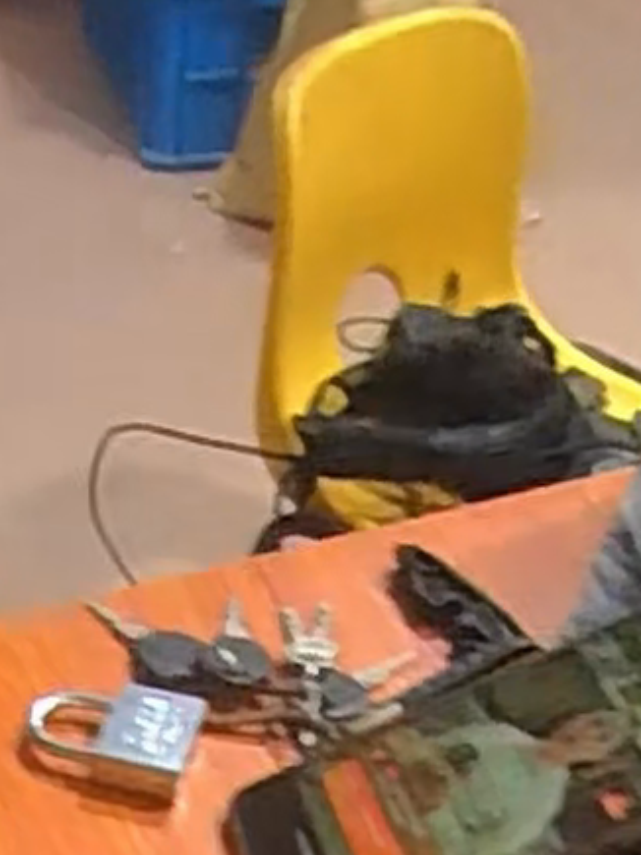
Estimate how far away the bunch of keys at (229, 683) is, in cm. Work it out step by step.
Endpoints: (103, 627), (411, 661)
Actual span ≈ 11.9 cm
Span in pixels = √((411 - 103)² + (661 - 627)²) = 310 px
Focal length ≈ 1470 px
Depth = focal length × actual span / span in pixels = 1470 × 11.9 / 310 = 56.4 cm
